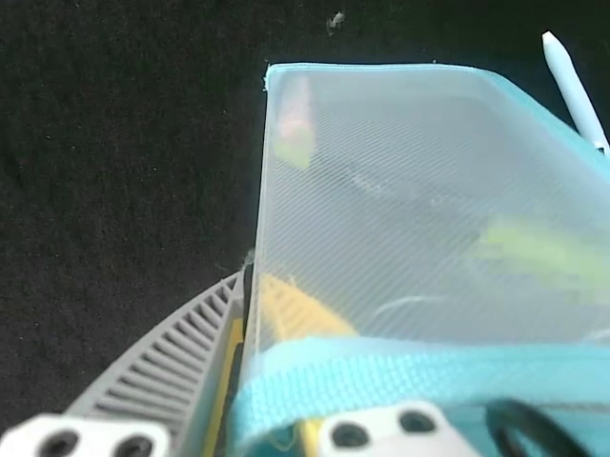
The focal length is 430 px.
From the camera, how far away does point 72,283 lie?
255 mm

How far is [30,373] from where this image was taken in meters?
0.258

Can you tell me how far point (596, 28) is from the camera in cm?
24.2

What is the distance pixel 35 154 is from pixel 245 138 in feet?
0.394

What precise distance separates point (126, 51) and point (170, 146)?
5.7cm

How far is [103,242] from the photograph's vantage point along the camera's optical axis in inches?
9.99

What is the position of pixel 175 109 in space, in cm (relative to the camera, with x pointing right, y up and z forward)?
(-6.7, 6.5, 24.6)

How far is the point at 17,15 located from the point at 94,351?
197 mm

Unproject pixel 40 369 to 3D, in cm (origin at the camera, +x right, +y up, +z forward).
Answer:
(-15.1, -8.7, 25.8)

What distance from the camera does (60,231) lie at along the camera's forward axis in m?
0.253

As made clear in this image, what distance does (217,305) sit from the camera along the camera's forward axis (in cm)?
12.1

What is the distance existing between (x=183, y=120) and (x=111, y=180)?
0.178 ft

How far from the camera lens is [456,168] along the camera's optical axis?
7.34 inches

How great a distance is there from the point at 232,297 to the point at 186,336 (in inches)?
0.82

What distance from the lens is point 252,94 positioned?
24.6 centimetres

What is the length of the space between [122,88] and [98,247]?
92mm

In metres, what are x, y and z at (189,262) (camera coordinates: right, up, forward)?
(-0.062, -0.023, 0.255)

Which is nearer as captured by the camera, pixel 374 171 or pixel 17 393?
pixel 374 171

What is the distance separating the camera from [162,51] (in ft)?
0.798

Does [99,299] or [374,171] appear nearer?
[374,171]

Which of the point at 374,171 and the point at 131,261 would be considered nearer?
the point at 374,171
